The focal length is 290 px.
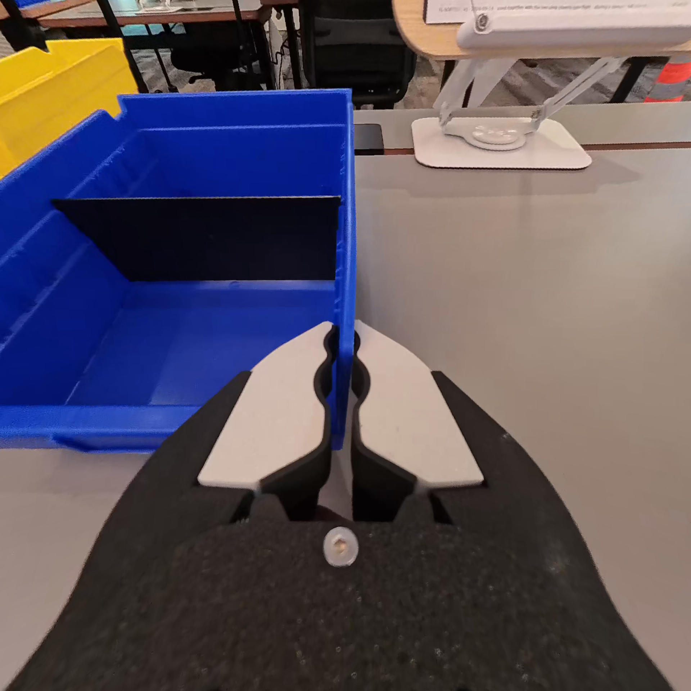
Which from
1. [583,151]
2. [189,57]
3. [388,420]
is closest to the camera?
[388,420]

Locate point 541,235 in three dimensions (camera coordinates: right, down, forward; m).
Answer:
(0.201, -0.113, 0.297)

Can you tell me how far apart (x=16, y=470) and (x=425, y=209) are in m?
0.403

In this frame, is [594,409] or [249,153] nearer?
[594,409]

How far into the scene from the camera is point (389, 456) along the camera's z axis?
68 mm

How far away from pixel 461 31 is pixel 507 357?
29.9 cm

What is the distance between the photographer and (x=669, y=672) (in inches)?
4.86

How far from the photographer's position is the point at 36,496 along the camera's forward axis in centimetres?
16.9

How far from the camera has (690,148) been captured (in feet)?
1.297

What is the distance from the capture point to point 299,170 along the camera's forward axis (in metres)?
0.301

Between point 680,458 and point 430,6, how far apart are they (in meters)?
0.402

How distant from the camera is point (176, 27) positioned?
1853mm

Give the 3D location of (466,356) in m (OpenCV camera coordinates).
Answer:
(0.091, 0.008, 0.217)

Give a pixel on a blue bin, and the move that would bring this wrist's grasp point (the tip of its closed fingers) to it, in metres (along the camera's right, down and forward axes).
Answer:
(232, 113), offset (-0.104, -0.206, 0.125)

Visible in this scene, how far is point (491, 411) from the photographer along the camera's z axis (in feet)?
0.629

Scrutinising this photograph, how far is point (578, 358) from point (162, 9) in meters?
2.579

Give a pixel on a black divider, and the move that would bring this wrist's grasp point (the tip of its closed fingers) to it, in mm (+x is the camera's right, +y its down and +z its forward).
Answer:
(209, 238), offset (-101, -71, 76)

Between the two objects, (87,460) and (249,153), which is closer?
(87,460)

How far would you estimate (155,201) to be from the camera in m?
0.192
